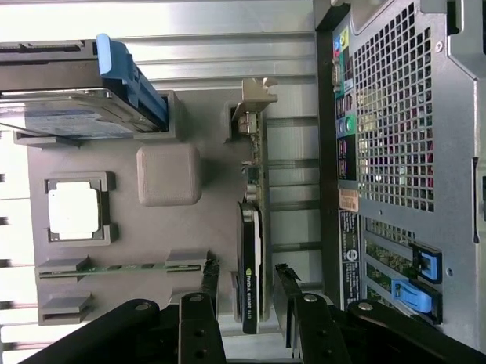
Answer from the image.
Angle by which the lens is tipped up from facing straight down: 5 deg
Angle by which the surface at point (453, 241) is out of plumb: 1 deg
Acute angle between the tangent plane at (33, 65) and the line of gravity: 88 deg
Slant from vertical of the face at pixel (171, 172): 88 deg
